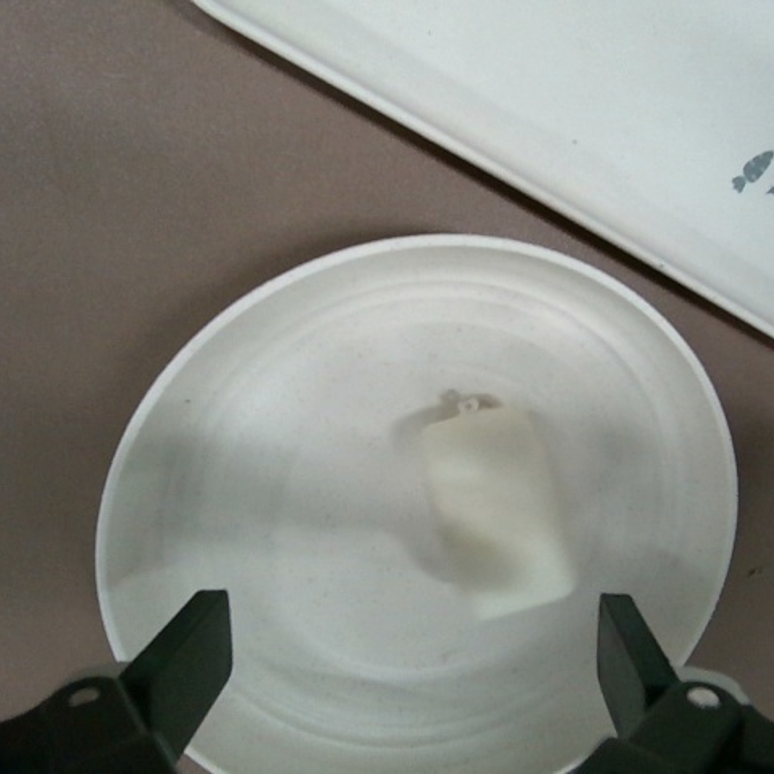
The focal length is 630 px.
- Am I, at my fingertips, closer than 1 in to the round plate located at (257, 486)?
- No.
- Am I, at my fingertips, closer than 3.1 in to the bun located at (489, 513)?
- Yes.
